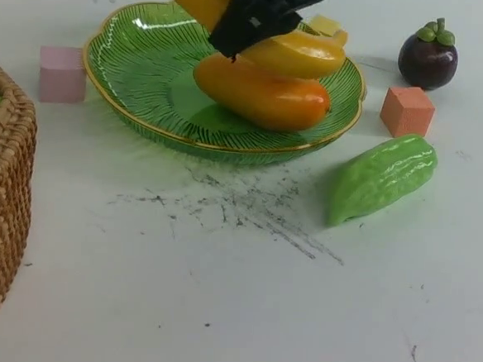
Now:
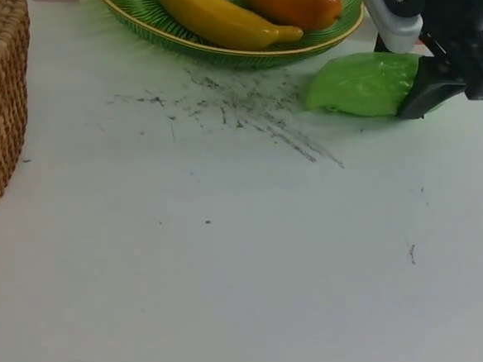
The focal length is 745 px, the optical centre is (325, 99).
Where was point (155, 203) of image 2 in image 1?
[156, 305]
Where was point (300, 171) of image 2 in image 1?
[300, 269]
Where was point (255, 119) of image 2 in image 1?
[255, 216]
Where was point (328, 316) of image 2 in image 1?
out of view
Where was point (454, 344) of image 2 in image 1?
out of view
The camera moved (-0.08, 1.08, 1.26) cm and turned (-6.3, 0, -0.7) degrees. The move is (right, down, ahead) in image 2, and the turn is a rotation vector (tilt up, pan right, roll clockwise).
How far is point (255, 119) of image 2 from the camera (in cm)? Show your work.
In image 1: (255, 216)
Lens distortion: small
With the camera's turn undone = (255, 216) rotated by (6.3, 0, 0.7) degrees = (255, 132)
Parallax in y = 132 - 119 = 13 px
Pixels from centre = 132 - 99 = 33 px
Depth = (focal length * move down - pixels from centre * move ahead) / parallax = (745 * 1.08 - 33 * 1.26) / 13 = (804.6 - 41.58) / 13 = 763.02 / 13 = 58.7 cm
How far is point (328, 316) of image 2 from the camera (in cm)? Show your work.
In image 1: out of view, so can't triangulate
Depth ~ 46.0 cm
